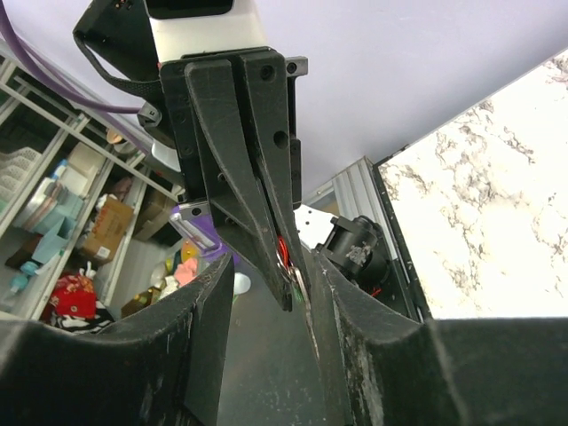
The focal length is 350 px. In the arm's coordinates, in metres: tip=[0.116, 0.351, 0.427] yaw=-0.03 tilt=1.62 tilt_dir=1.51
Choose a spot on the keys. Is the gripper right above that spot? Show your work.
Keys: pixel (289, 266)
Going straight down, the gripper lands at: (300, 280)
Gap right in the picture ~ -0.004 m
Gap up in the picture ~ 0.009 m
Picture right, in the arm's axes = (cos(yaw), sin(yaw)) = (cos(-0.03), sin(-0.03)) = (1.000, -0.030)
Picture up, in the arm's axes = (-sin(yaw), cos(yaw)) = (0.030, 1.000)
Move = gap right * picture right + gap up * picture up = -0.004 * (1.000, -0.030) + 0.009 * (0.030, 1.000) = (-0.004, 0.009) m
Target = tip + move = (0.116, 0.351) + (-0.004, 0.009) = (0.112, 0.360) m
Distance to move = sqrt((-0.004)**2 + 0.009**2) = 0.010 m
Lined up (within 0.02 m)? 0.010 < 0.02, so yes
